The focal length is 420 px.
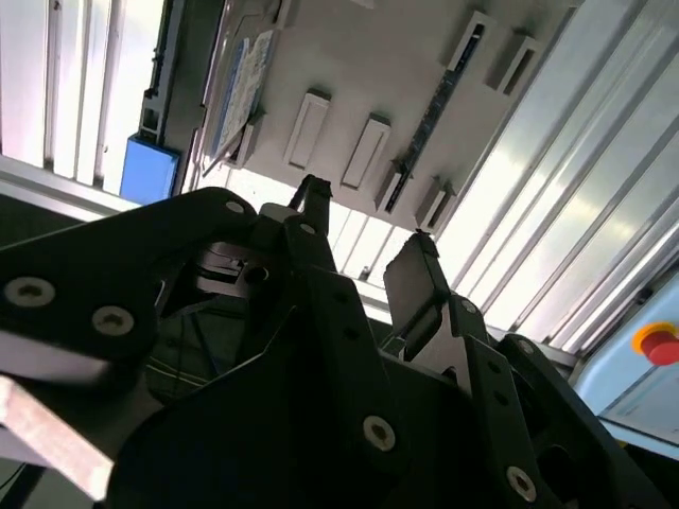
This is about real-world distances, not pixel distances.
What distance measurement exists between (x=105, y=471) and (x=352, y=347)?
4.2 centimetres

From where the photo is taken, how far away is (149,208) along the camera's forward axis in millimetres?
91

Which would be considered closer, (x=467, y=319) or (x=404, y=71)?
(x=467, y=319)

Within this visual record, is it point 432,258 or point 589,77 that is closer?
point 432,258

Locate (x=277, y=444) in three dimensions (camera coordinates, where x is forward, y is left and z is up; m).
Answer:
(0.064, 0.009, -0.029)

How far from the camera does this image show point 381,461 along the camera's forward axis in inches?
2.29

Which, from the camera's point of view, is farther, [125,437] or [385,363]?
[385,363]

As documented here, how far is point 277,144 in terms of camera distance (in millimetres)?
316

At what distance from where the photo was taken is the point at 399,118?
30.4cm

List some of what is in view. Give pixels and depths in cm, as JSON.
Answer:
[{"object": "fixture", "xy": [372, 69], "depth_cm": 28.7}]

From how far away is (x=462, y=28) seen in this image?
10.75 inches

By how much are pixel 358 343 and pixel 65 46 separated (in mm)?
333

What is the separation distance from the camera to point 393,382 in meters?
0.084

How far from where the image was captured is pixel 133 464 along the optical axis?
0.053 metres

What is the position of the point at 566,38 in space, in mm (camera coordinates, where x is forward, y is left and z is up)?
(282, -155, 145)

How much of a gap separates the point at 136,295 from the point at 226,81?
13.5cm

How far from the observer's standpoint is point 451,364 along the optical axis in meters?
0.099

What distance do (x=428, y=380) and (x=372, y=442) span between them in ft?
0.102
